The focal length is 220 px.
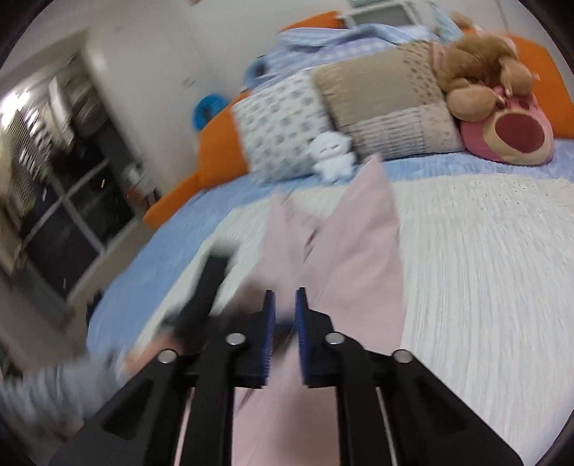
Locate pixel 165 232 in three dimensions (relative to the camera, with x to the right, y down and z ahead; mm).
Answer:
(-667, -7, 1087)

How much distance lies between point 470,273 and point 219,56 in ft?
5.278

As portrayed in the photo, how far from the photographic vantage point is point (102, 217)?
2.136 m

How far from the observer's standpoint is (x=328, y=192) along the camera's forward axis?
0.642 meters

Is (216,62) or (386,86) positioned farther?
(216,62)

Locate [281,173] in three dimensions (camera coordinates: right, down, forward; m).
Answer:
(-0.021, -0.226, 0.826)

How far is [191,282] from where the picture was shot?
609 millimetres

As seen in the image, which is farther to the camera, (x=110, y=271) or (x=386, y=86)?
(x=110, y=271)

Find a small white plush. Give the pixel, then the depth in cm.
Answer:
[330, 153], 65.3 cm

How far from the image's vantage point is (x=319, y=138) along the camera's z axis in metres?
0.686

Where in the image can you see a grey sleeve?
(51, 388)

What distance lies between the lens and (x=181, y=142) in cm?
141.4

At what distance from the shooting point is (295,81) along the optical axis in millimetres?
662

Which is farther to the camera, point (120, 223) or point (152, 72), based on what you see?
point (120, 223)

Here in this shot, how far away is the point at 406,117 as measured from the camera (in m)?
0.498

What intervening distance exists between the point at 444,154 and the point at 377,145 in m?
0.227

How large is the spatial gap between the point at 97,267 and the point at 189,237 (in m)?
2.245

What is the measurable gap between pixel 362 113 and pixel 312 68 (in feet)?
0.959

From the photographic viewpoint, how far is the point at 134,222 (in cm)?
247.5
